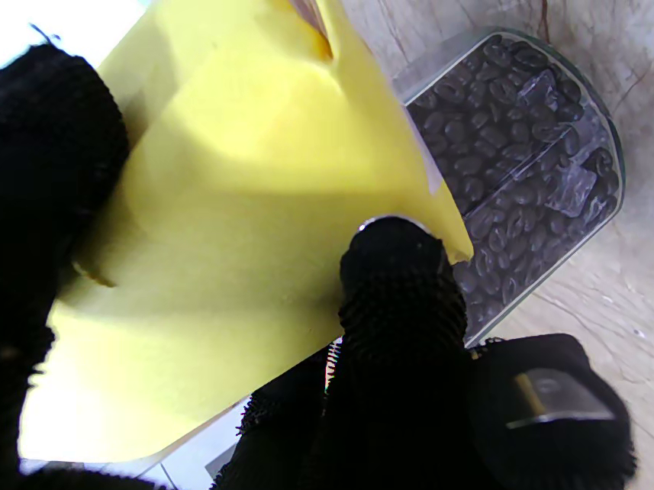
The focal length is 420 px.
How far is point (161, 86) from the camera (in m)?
0.078
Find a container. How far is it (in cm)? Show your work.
Pixel: (510, 116)
Opposite edges: (482, 30), (552, 271)
Size in pixels = sqrt((552 - 482)**2 + (271 - 30)**2) = 251 px
True size ~ 9.7 cm
Depth = focal length * true size / size in pixels = 420 * 9.7 / 251 = 16.2 cm
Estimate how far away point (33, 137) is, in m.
0.066
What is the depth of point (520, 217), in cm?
14.9
